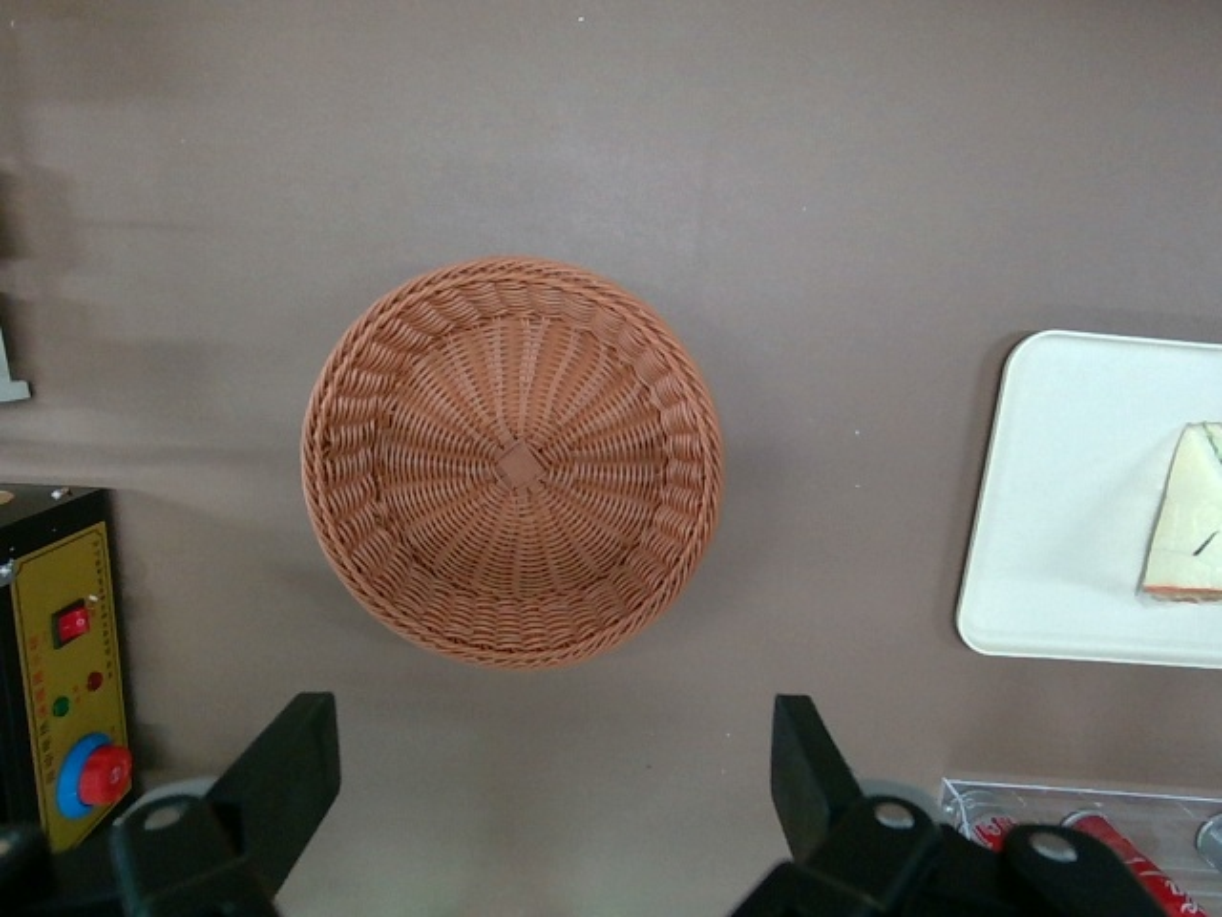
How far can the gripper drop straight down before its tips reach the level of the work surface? 16.1 inches
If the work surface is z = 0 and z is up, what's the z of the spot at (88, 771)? 3.1 inches
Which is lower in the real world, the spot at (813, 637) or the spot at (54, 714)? the spot at (813, 637)
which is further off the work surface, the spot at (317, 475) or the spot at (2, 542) the spot at (2, 542)
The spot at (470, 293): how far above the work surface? 1.5 inches
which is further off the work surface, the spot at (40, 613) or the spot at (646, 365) the spot at (40, 613)
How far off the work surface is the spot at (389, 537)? 0.7 inches
